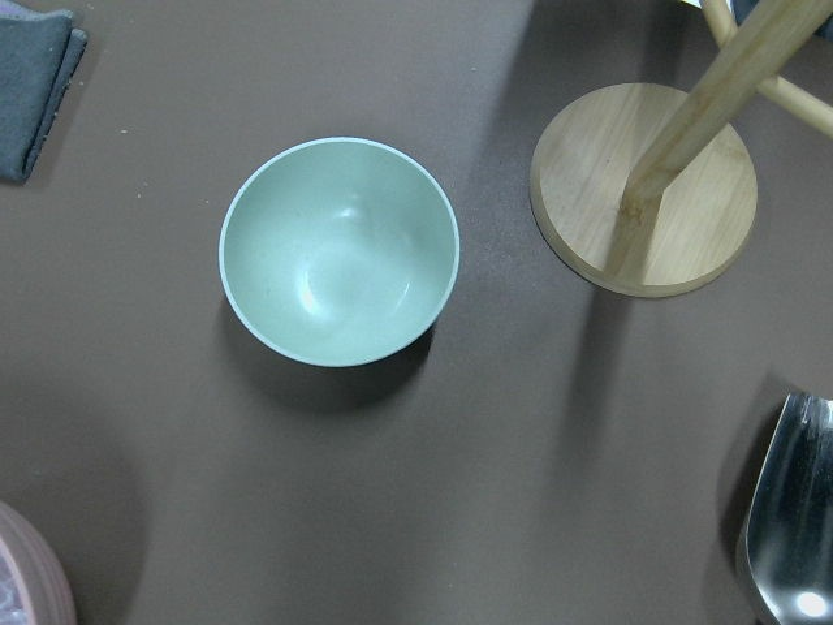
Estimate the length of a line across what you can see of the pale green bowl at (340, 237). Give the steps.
Real span ≈ 13.3 cm
Opposite edges: (219, 252), (458, 252)
Apparent span = 458 - 219 = 239 px
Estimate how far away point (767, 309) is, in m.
0.387
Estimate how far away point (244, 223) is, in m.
0.348
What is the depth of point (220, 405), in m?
0.370
